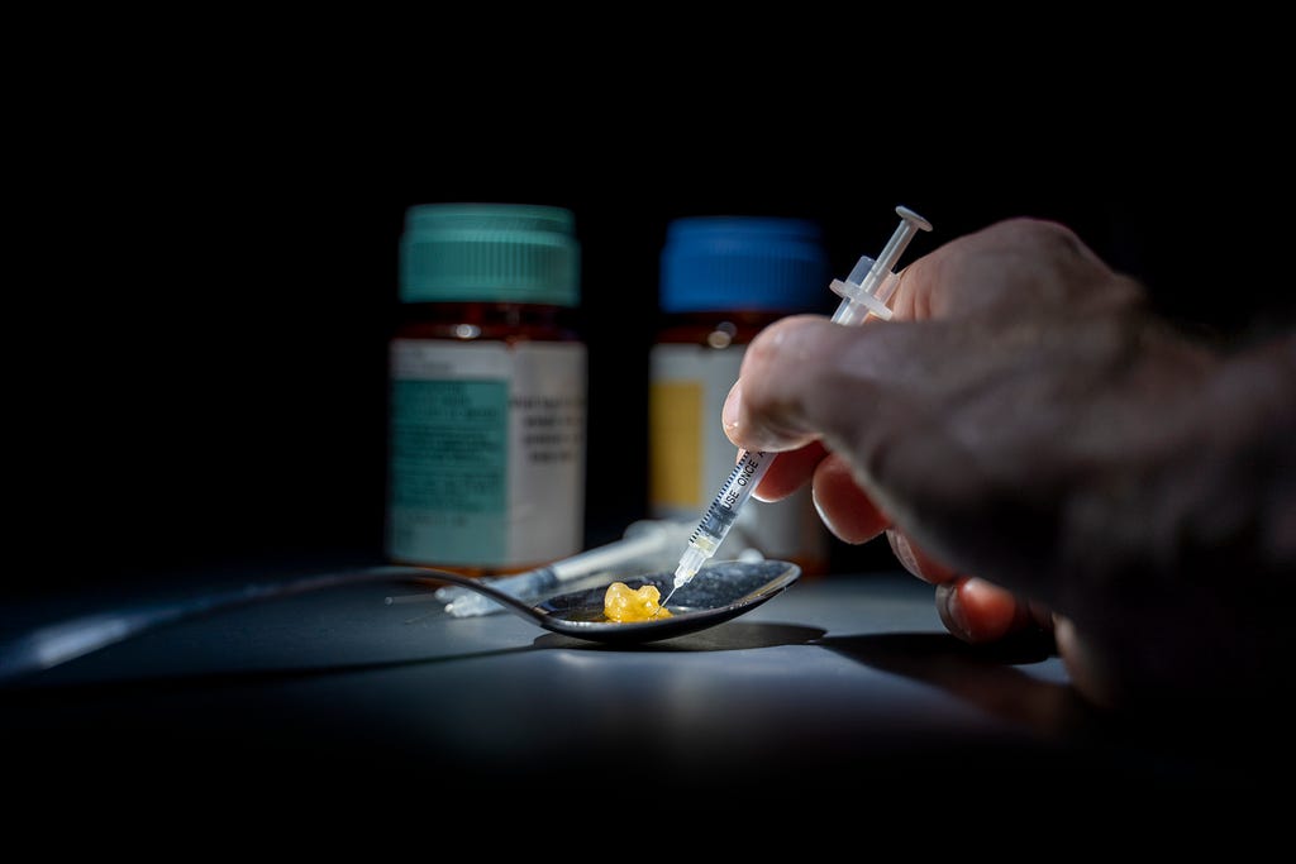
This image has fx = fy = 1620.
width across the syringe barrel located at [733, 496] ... 7 mm
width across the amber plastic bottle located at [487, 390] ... 53 mm
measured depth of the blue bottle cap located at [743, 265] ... 465 mm
